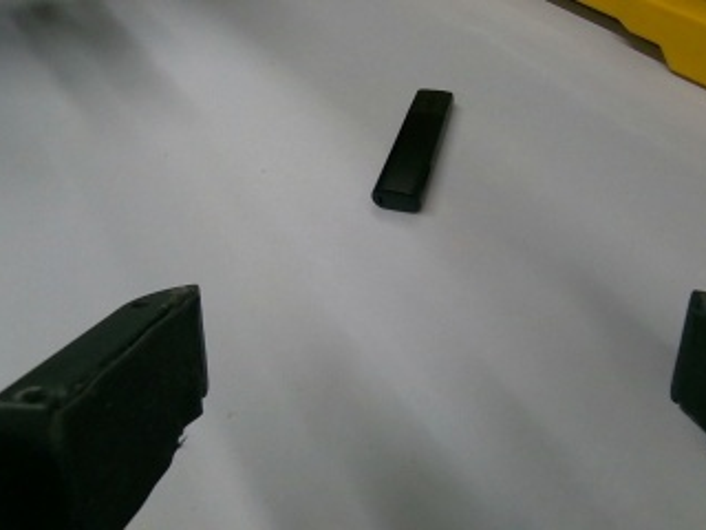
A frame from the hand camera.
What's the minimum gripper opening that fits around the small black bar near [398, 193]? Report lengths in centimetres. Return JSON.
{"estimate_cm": 1.6}
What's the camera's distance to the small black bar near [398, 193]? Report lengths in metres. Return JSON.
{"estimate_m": 0.173}
